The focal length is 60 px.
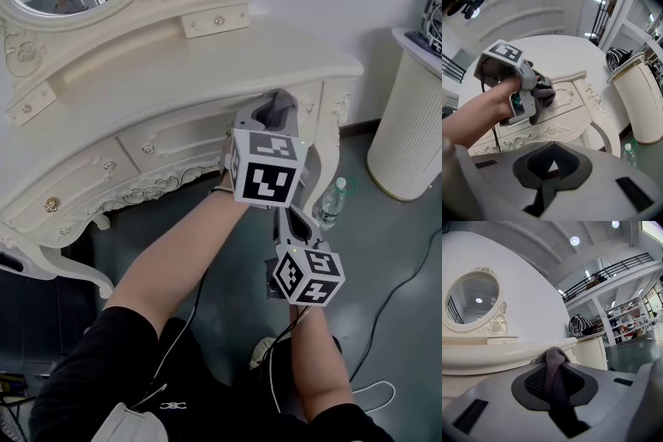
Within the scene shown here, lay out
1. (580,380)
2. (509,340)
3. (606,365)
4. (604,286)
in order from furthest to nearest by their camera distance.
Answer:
(604,286) → (606,365) → (509,340) → (580,380)

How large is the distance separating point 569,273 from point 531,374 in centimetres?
543.5

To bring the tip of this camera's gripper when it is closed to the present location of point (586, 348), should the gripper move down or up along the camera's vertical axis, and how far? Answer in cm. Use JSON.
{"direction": "down", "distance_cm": 12.4}

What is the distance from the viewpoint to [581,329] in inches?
33.31

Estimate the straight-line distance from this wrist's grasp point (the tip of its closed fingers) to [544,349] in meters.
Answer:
0.029

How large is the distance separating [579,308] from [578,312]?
34.7cm

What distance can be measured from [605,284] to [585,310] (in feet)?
5.939

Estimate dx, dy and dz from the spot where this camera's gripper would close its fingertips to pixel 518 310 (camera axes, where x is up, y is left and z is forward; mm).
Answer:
(250, 328, 440)

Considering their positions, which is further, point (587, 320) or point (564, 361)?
point (587, 320)

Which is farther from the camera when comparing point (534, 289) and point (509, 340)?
point (534, 289)

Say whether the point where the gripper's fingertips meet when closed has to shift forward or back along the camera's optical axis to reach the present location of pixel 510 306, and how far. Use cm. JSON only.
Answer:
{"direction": "forward", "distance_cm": 38.7}

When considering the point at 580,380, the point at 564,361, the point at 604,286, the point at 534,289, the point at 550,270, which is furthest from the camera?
the point at 550,270

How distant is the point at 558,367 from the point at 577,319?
3.408 ft

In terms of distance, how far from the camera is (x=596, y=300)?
2.592m

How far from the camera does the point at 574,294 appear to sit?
3.432 metres

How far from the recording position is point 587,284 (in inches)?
117.49

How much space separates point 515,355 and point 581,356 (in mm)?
738

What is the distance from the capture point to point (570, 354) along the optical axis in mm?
233

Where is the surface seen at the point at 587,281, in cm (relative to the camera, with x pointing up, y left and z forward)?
(294.6, -204.5, 298.2)

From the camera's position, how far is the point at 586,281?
9.775 ft

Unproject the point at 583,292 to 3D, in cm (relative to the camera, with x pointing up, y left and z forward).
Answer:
(213.3, -169.5, 300.5)

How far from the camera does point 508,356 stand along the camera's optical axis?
0.066 metres

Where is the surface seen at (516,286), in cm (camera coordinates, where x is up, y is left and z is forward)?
(52.1, 41.1, 60.6)

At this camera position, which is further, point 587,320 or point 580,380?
point 587,320

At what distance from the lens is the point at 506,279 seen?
1.655ft

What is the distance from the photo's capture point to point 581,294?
2947mm

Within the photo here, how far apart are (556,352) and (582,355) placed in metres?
0.686
